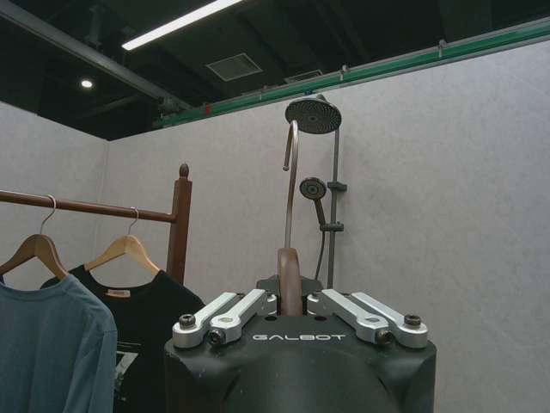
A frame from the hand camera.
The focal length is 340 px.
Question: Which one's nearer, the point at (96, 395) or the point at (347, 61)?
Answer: The point at (96, 395)

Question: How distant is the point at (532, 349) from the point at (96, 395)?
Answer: 4.4 feet

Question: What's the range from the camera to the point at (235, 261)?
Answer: 6.2 feet

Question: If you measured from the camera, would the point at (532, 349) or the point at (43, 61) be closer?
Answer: The point at (532, 349)

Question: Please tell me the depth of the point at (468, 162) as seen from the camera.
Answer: 4.4 feet

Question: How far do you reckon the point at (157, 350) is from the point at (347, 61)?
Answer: 14.7 feet

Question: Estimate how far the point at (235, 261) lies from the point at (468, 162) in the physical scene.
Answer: 4.0 feet

